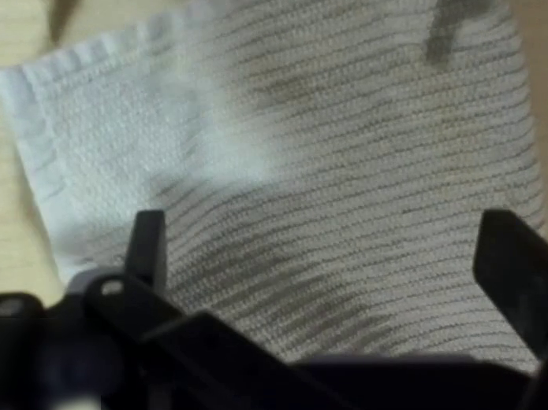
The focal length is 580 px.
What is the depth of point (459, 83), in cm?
21.4
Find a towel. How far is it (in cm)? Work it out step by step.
Location: (302, 114)
Edge pixels: (58, 265), (532, 126)
Size in pixels = √((532 − 58)² + (265 − 126)²) = 494 px
True size ≈ 19.7 cm
Distance = focal length × true size ÷ size in pixels = 580 × 19.7 ÷ 494 = 23.1 cm
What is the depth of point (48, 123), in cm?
23.0
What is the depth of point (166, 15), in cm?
22.0
